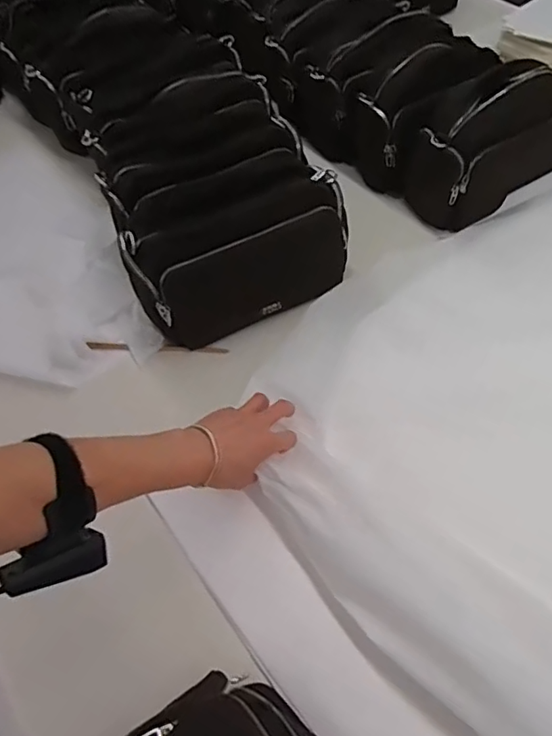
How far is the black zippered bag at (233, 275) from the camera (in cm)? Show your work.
Edge pixels: (132, 289), (347, 224)
Physical span ≈ 28.1 cm
Span in the image = √((347 − 132)² + (289 − 224)²) = 225 px
Focal length ≈ 520 px
Distance from the camera = focal length × physical span / span in the image = 520 × 28.1 / 225 = 64.9 cm
